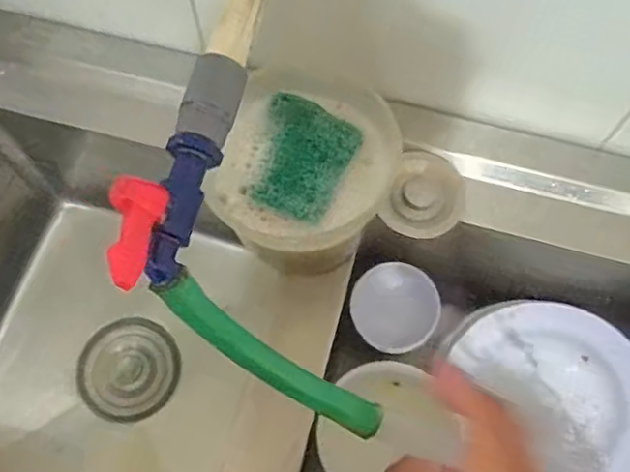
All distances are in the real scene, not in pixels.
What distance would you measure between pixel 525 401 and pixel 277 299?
31.5 centimetres

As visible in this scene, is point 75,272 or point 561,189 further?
point 75,272

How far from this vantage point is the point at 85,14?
25.69 inches

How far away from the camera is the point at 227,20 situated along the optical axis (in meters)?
0.363

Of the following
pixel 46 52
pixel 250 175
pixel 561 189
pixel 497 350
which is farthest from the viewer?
pixel 497 350

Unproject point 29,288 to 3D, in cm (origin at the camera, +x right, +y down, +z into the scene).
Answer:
(-34.8, 6.4, 76.4)

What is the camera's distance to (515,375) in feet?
2.419

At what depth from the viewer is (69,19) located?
2.141 feet

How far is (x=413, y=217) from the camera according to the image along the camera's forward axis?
57.5 cm

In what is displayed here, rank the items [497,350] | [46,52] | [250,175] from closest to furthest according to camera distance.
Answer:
[250,175] < [46,52] < [497,350]

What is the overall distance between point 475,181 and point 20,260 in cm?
54.6

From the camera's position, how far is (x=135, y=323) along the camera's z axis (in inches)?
30.79

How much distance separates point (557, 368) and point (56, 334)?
1.954ft

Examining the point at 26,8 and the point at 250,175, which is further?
the point at 26,8

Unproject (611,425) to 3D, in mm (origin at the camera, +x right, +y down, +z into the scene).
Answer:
(323, 206, 684)

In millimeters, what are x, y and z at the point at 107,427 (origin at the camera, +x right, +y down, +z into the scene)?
(-249, 231, 754)

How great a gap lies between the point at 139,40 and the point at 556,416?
62.5 cm

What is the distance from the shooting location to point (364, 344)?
2.193 ft

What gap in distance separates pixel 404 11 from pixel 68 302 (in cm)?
52.8

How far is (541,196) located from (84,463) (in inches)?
23.06

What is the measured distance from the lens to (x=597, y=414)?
0.693m

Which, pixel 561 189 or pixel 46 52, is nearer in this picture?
pixel 561 189

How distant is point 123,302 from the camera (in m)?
0.783
